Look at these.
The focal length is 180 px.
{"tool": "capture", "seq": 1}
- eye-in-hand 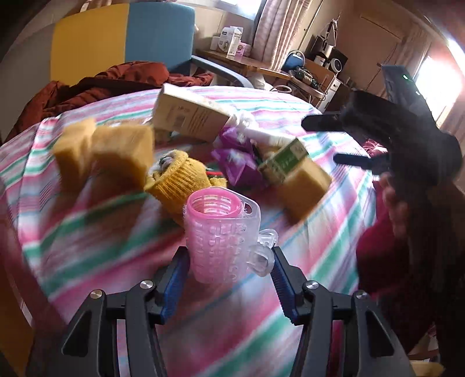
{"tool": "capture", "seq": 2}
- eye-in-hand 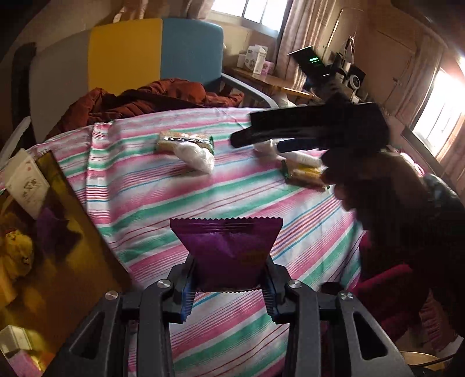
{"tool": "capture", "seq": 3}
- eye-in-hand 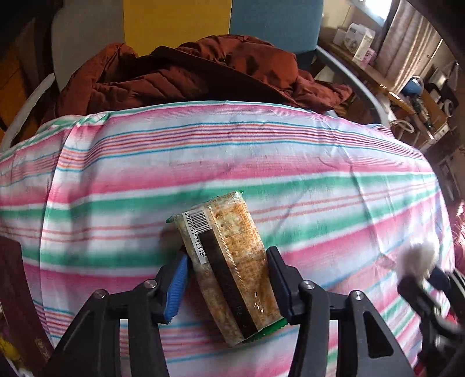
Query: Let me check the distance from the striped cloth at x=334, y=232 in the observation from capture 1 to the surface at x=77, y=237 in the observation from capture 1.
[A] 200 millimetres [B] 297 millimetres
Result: B
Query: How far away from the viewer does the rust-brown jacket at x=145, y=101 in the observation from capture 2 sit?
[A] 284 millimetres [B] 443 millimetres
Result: B
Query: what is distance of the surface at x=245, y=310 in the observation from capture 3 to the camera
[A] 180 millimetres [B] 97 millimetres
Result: B
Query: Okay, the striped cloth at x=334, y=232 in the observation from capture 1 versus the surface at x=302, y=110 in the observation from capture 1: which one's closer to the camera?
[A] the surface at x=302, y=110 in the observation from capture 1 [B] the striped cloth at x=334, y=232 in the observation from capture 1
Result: B
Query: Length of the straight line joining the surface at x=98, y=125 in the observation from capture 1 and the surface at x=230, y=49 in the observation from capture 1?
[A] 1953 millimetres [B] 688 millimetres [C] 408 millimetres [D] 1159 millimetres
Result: D
